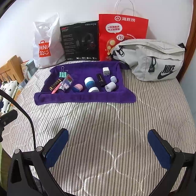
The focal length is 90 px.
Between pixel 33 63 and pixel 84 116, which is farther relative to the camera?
pixel 33 63

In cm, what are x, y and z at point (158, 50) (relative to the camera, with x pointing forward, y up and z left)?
(28.3, 20.4, -24.1)

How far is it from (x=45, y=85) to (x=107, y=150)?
1.163ft

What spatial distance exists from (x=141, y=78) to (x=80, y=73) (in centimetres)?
28.0

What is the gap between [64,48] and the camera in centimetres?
46.8

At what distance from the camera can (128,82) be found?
0.379 m

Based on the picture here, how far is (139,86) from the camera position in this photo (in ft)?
1.190

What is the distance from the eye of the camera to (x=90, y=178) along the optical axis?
17.1 cm

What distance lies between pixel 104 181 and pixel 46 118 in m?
0.279

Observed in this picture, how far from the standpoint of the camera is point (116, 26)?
0.319m

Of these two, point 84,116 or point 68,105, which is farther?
point 68,105

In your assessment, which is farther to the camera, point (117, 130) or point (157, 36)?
point (157, 36)

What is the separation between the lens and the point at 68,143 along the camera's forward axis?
23.7 centimetres

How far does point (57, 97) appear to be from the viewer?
0.319 m

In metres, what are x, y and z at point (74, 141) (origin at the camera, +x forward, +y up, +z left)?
(0.241, -0.124, 0.071)

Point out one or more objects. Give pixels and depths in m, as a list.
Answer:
- towel (85,98): 0.314 m

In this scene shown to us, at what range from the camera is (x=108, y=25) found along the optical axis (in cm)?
32.1

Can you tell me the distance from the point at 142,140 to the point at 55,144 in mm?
239
